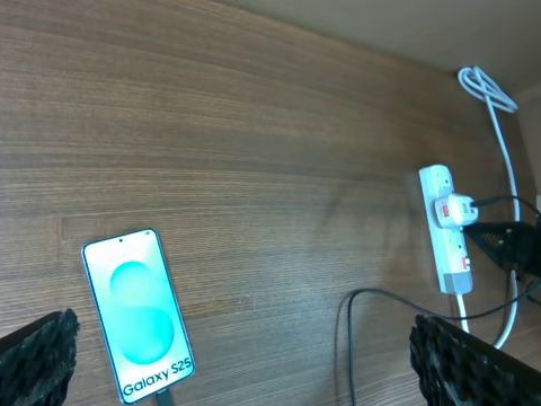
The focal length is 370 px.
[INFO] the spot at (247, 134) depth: 44.6 centimeters
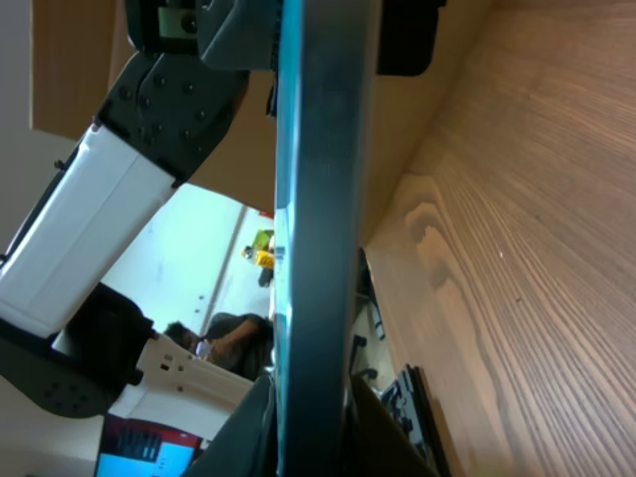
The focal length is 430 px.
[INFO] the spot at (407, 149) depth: 85.3 centimeters
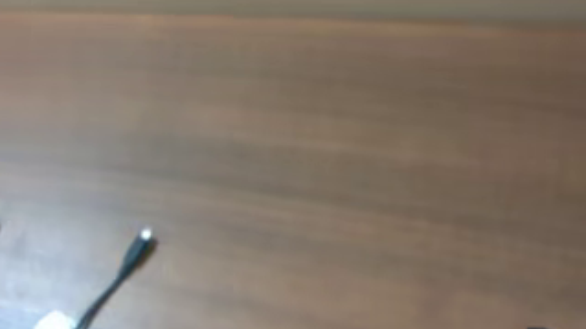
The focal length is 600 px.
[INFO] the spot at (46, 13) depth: 71.5 centimeters
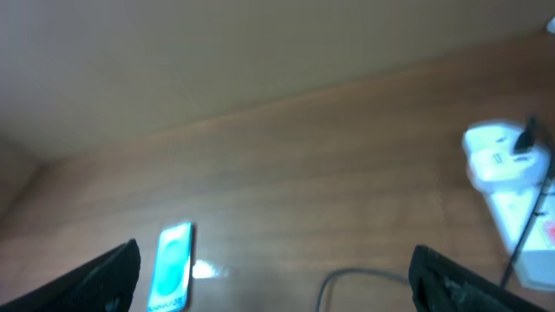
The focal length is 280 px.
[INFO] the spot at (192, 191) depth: 56.3 centimeters
